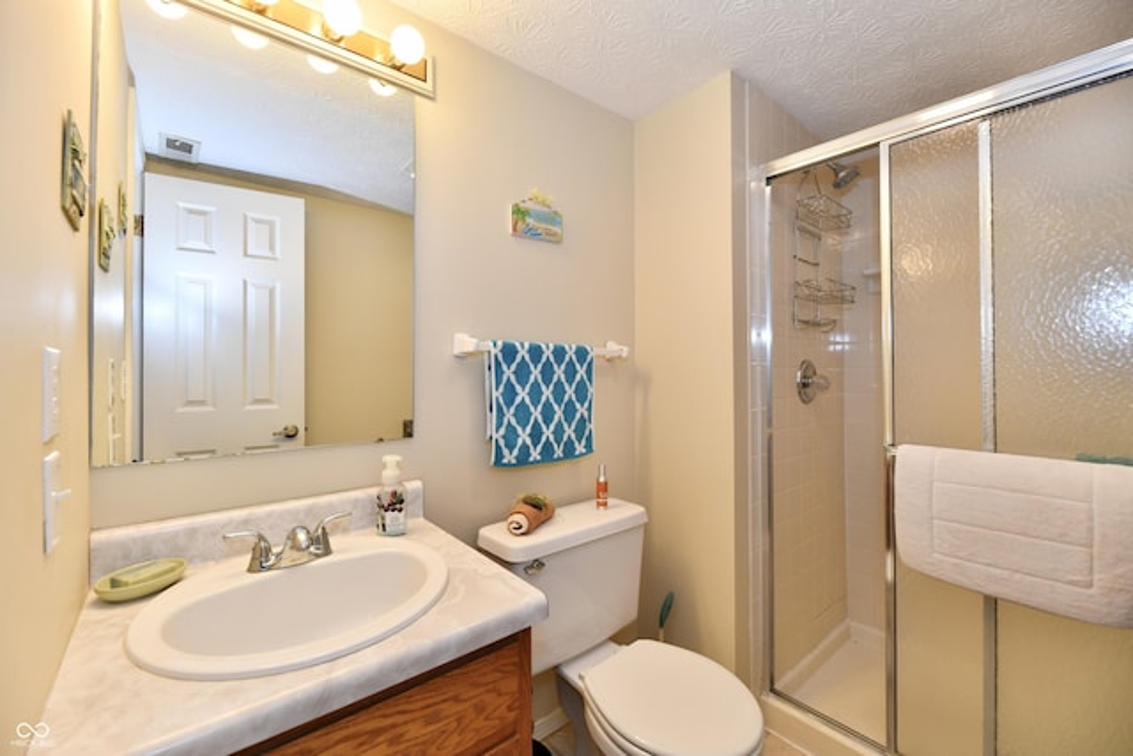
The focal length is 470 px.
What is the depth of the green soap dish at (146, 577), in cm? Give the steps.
Endpoints: (94, 594), (186, 566)
True size ≈ 16.7 cm
Apparent size = √((186 − 94)² + (594 − 566)²) = 96 px
Distance = focal length × true size / apparent size = 470 × 16.7 / 96 = 81.8 cm
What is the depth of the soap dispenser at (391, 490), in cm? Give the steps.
Endpoints: (390, 454), (392, 536)
True size ≈ 18.9 cm
Apparent size = √((392 − 390)² + (536 − 454)²) = 82 px
Distance = focal length × true size / apparent size = 470 × 18.9 / 82 = 108.3 cm
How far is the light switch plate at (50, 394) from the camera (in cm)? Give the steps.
Endpoints: (51, 346), (49, 441)
True size ≈ 12.3 cm
Apparent size = √((51 − 49)² + (441 − 346)²) = 95 px
Distance = focal length × true size / apparent size = 470 × 12.3 / 95 = 60.9 cm
